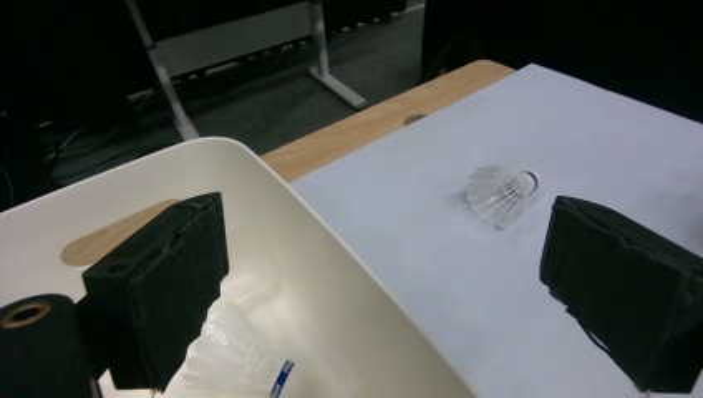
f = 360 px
Input: For this image, determine the depth of the white plastic shuttlecock seen at [501, 188]. Measure in cm.
Output: I'd say 37.8 cm.
Input: How wide does the hand have to open to take the white plastic shuttlecock seen at [501, 188] (cm)?
Output: The white plastic shuttlecock seen at [501, 188]: about 6.4 cm.
